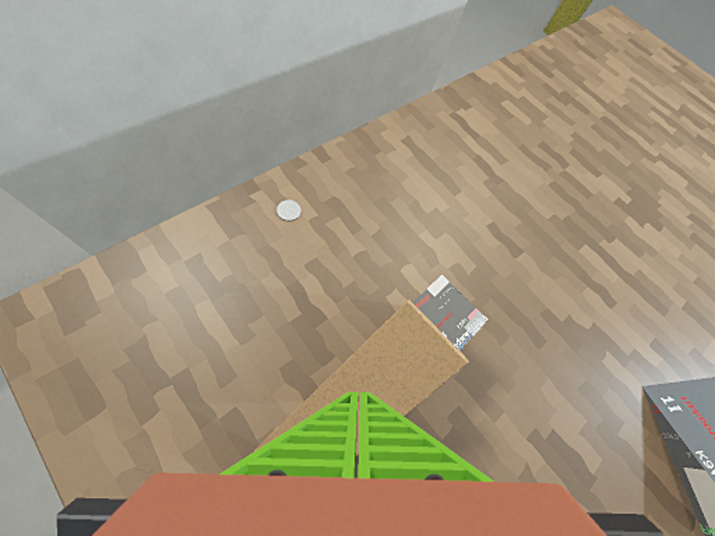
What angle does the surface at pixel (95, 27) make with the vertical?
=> 0°.
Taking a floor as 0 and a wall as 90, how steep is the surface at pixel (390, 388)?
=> 39°.
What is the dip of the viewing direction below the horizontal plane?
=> 65°.
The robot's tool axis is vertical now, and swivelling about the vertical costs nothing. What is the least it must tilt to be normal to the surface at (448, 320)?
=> 0°.
